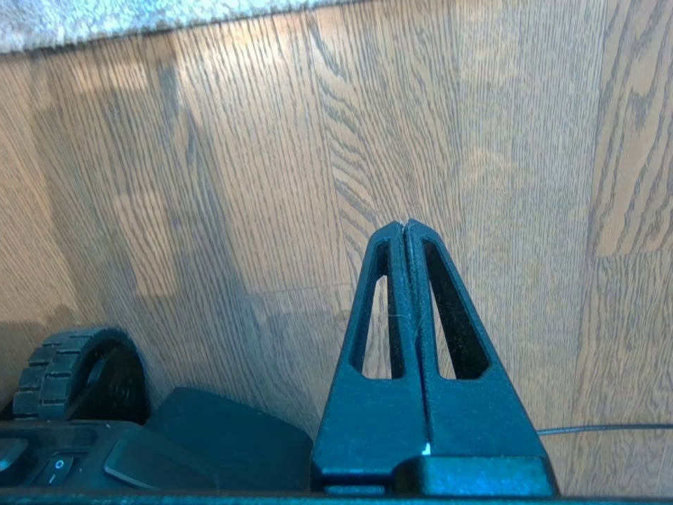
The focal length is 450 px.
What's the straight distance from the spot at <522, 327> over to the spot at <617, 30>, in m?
approx 0.305 m

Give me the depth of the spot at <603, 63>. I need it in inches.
That's 14.8 in.

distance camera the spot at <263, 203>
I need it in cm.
Depth: 46.4 cm.

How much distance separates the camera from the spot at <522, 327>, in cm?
Close to 49.8 cm.

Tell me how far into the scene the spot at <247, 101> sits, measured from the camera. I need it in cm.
Approximately 42.2 cm.

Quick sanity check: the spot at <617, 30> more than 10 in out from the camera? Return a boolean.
true

